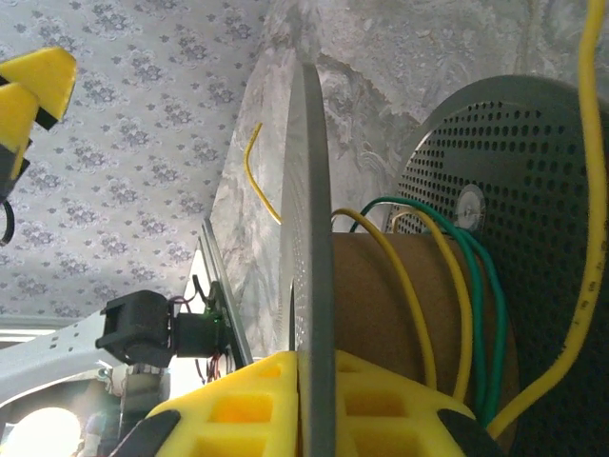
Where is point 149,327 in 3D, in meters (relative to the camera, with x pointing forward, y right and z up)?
(0.457, -0.193, -0.121)

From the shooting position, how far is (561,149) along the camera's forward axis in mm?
120

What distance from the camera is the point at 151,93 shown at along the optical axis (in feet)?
2.138

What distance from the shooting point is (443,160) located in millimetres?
187

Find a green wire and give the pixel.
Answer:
[478,305]

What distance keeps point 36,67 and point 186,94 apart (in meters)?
0.378

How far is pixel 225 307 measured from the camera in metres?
0.546

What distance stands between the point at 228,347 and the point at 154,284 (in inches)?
15.34

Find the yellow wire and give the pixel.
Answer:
[409, 287]

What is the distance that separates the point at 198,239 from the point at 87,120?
30.7 cm

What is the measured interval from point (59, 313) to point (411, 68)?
2.737 ft

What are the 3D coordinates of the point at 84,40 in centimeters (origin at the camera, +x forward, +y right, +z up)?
(58.5, -35.3, 30.0)

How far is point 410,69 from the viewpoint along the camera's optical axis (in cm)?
25.7

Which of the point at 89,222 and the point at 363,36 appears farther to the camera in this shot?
the point at 89,222

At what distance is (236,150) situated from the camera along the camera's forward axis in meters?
0.634

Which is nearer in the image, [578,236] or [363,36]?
[578,236]

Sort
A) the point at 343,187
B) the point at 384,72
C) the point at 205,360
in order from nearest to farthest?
the point at 384,72
the point at 343,187
the point at 205,360

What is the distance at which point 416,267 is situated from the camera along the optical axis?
14.1 centimetres

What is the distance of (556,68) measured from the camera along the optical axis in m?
0.165
